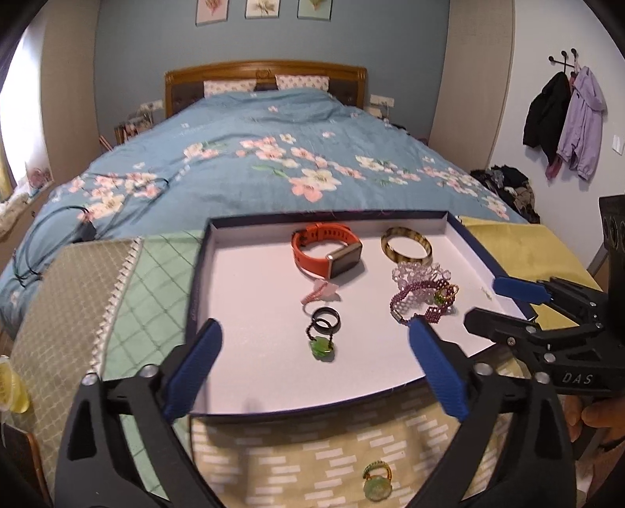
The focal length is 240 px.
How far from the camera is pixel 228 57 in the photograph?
1483 millimetres

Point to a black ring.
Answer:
[327, 317]

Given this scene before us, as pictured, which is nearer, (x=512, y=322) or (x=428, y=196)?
(x=512, y=322)

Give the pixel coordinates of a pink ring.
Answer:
[318, 293]

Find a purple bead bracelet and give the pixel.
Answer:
[415, 301]

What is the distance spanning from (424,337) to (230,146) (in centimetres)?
68.0

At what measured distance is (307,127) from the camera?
3.559ft

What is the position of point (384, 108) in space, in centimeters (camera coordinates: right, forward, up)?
(70.0, 199.4, 142.2)

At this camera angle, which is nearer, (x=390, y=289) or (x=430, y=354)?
(x=430, y=354)

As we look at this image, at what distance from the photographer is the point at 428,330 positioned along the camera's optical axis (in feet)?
0.30

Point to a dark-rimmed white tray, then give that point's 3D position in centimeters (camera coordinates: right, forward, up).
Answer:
[249,305], at (-5.1, 18.9, -4.2)

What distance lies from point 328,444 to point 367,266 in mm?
165

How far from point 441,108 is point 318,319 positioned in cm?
267.6

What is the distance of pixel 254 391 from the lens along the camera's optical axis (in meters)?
0.14

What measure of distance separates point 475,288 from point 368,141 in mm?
941

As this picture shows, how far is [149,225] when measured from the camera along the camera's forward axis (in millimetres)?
361

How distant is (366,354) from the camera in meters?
0.16

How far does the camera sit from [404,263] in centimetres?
23.1

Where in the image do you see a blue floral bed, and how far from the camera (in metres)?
[272,164], 0.524 metres

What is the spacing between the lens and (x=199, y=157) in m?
0.58

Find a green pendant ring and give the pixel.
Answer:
(322, 347)

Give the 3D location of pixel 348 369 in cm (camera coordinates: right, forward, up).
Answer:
(2.5, 15.4, -8.0)
